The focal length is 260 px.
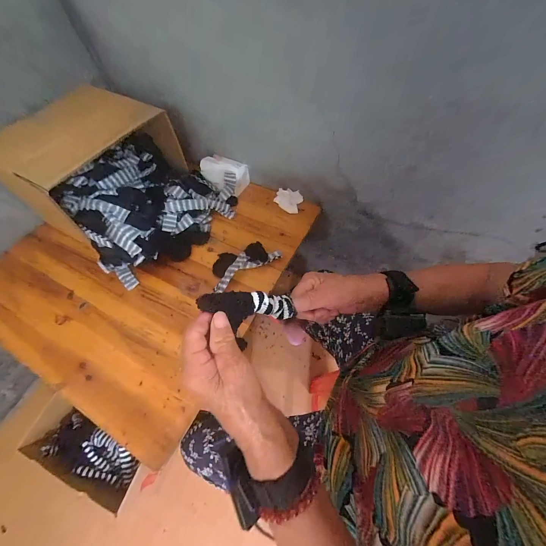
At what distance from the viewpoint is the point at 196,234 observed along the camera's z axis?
73.3 centimetres

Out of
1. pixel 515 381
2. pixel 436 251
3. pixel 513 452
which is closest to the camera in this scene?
pixel 513 452

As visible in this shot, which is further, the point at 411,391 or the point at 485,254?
the point at 485,254

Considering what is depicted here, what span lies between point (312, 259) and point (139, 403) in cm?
71.6

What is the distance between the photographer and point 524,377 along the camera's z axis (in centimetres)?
19.6

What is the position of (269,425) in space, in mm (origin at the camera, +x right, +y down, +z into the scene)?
(-3, 139, 232)

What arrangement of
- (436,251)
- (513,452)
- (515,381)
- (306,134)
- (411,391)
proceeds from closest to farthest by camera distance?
1. (513,452)
2. (515,381)
3. (411,391)
4. (306,134)
5. (436,251)

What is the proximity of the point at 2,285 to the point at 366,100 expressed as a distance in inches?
38.29

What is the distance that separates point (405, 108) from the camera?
48.8 centimetres

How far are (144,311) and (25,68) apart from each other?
2.158 feet

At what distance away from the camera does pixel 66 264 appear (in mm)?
703

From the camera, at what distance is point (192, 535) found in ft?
2.577

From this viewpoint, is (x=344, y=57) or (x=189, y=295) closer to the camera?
(x=344, y=57)

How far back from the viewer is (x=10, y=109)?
2.155ft

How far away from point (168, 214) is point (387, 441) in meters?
0.688

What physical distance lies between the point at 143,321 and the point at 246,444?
0.492m

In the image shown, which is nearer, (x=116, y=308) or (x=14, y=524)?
(x=116, y=308)

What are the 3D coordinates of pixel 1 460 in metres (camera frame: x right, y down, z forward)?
(-0.871, 0.602, 0.820)

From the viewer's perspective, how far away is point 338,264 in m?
0.960

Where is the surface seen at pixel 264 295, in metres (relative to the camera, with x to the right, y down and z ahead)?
(-0.010, 0.027, 0.297)

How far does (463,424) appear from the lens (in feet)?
0.683

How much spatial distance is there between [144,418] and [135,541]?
573 mm

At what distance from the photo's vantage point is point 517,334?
0.768ft
